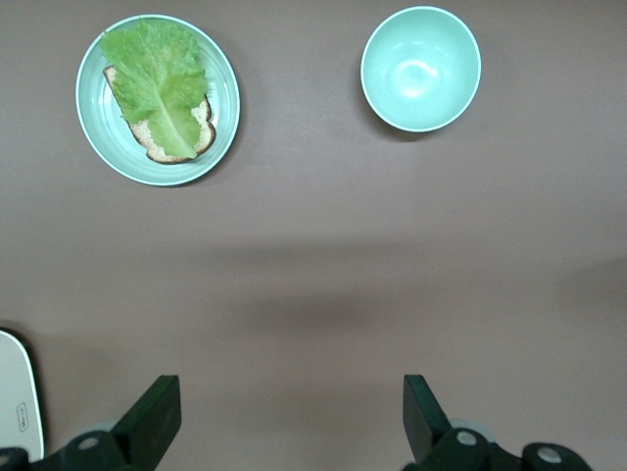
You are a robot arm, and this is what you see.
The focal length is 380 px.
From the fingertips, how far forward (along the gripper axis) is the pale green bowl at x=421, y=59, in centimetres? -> 31.8
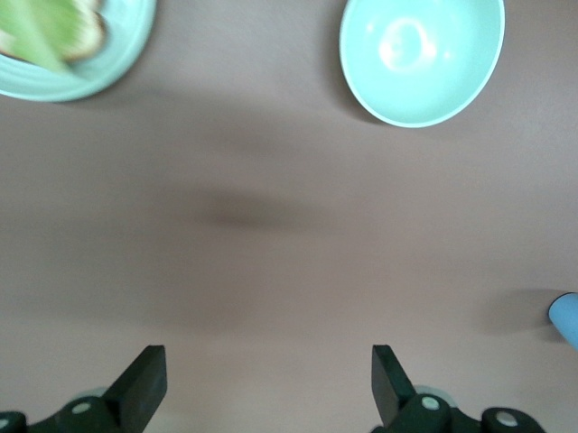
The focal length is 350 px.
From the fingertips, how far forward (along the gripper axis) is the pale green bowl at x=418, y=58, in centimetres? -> 17.6
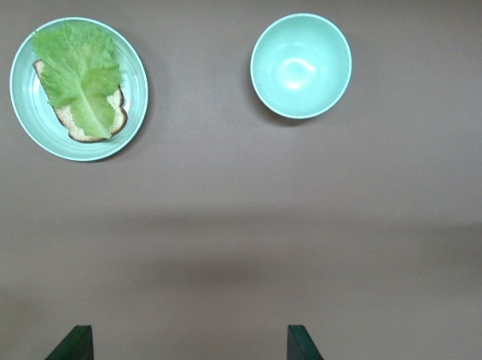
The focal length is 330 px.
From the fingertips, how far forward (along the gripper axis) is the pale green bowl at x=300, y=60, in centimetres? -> 33.4
